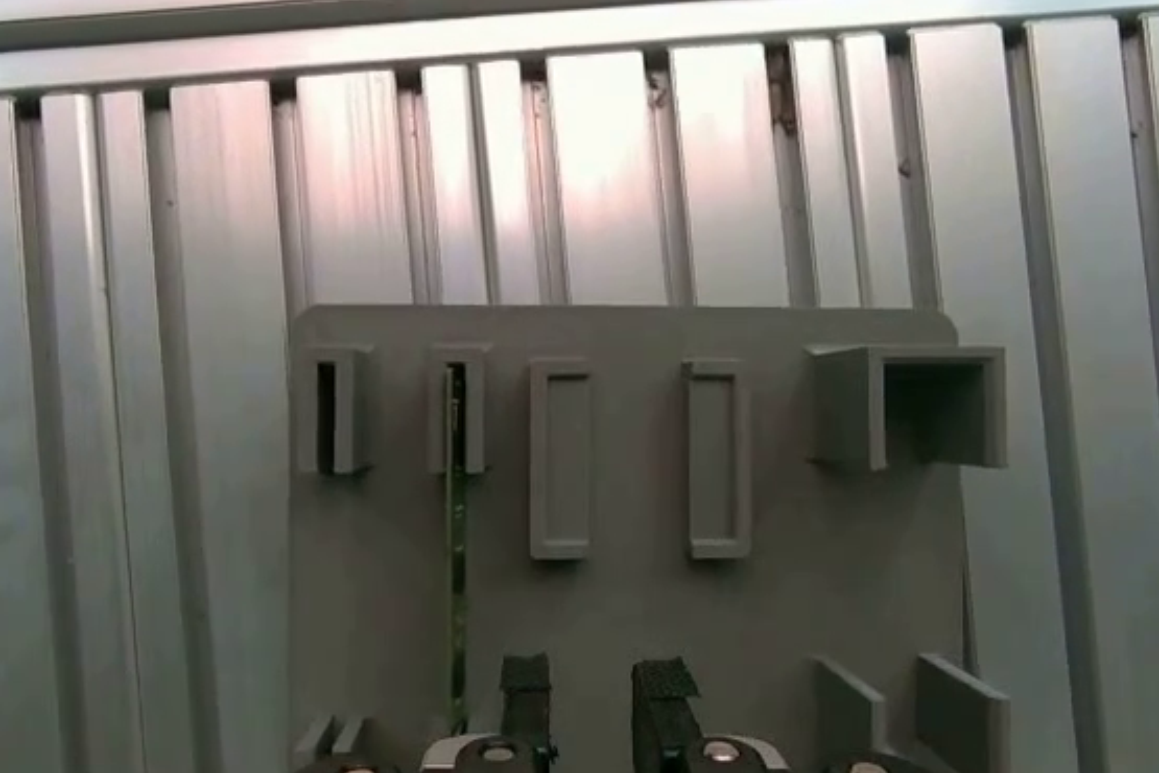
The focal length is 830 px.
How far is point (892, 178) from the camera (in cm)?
26.6
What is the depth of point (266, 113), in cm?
26.0
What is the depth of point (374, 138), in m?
0.261
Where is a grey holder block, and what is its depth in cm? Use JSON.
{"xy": [903, 389], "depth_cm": 25.1}
